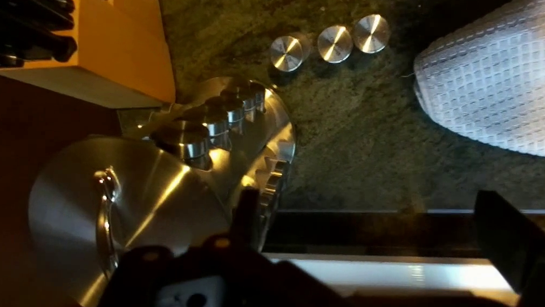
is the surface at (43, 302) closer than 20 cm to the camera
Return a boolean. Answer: false
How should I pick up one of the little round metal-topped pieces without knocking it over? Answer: Grip it gently by its sides and lift it straight up, keeping clear of its neighbours.
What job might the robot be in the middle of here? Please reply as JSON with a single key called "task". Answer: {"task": "handling small round metal-topped containers on a kitchen counter, possibly moving them to or from a shiny metal holder"}
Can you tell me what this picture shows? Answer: It shows a dimly lit kitchen counter seen from above, with a shiny metal lidded pot or canister, a holder of small metal-topped containers, three more round metal tops on the dark surface, a pale textured cloth and a light wooden block with black handles.
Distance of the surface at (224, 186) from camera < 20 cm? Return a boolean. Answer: false
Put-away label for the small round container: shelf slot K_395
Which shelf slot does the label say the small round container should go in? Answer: Shelf slot K_395
